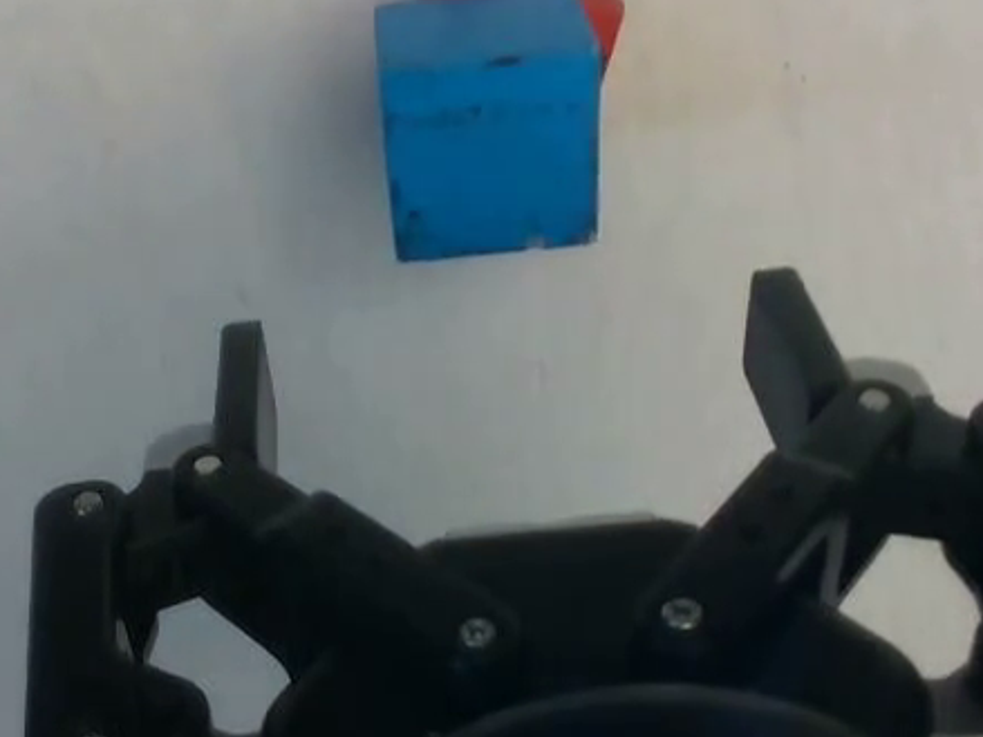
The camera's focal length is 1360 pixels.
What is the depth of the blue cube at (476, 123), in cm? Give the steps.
Actual size ≈ 4.8 cm
Opposite edges: (386, 132), (600, 111)
Size in pixels = √((600 - 386)² + (132 - 111)²) = 215 px
Distance = focal length · actual size / size in pixels = 1360 · 4.8 / 215 = 30.4 cm
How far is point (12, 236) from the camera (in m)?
0.435
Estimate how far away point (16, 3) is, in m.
0.394
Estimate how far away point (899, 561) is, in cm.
50.6
